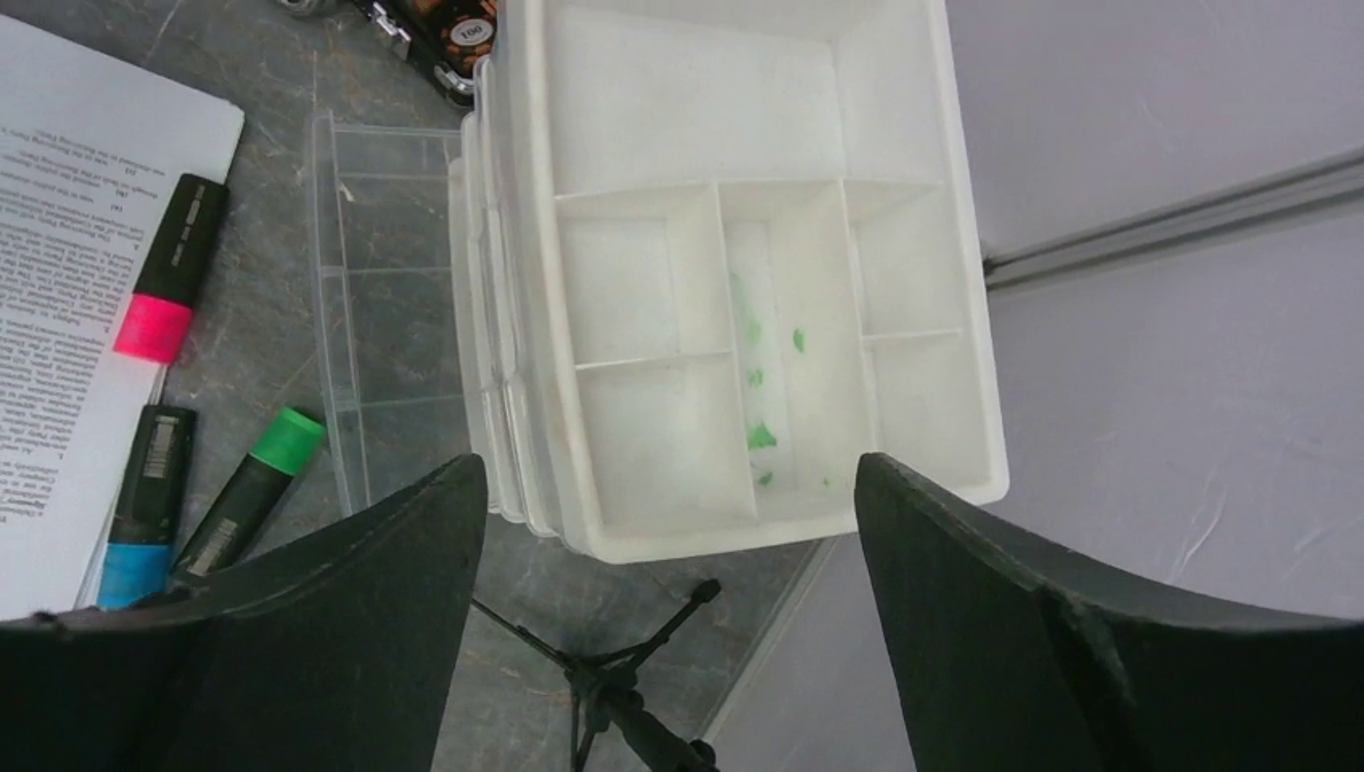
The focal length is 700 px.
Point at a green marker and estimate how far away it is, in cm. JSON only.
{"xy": [277, 459], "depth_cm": 39.0}
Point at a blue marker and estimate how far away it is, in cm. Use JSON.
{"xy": [143, 523], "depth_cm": 36.1}
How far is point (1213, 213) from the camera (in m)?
0.51
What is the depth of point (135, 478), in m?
0.36
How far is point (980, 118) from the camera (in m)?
0.58
